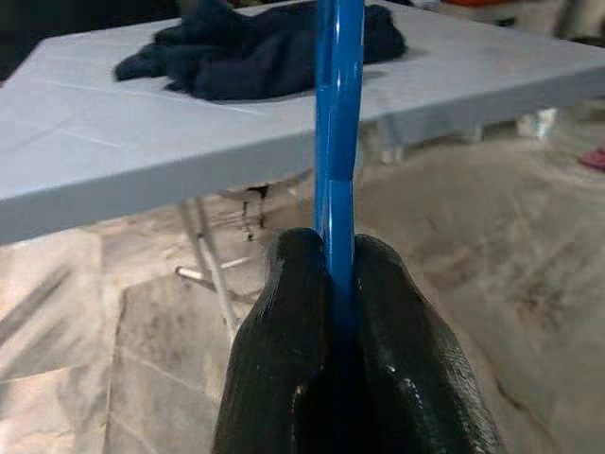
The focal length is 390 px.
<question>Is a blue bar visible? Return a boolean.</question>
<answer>True</answer>
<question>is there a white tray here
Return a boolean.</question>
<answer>False</answer>
